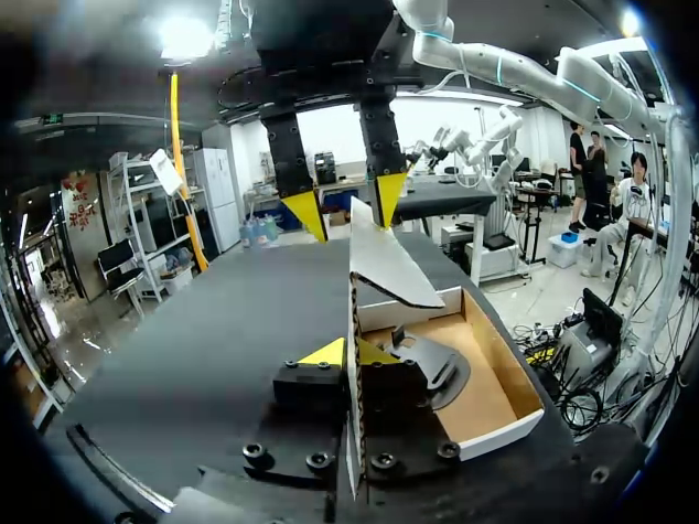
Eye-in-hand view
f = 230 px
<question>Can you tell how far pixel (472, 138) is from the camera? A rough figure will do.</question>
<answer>About 116 centimeters</answer>
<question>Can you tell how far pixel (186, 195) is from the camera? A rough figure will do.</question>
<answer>About 85 centimeters</answer>
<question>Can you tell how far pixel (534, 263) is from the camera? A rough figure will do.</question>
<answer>About 173 centimeters</answer>
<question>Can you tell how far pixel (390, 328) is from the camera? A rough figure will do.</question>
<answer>About 28 centimeters</answer>
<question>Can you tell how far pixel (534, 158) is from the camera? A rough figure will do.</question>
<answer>About 414 centimeters</answer>
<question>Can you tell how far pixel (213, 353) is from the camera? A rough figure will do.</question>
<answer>About 27 centimeters</answer>
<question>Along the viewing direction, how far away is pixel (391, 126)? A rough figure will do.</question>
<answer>About 13 centimeters</answer>
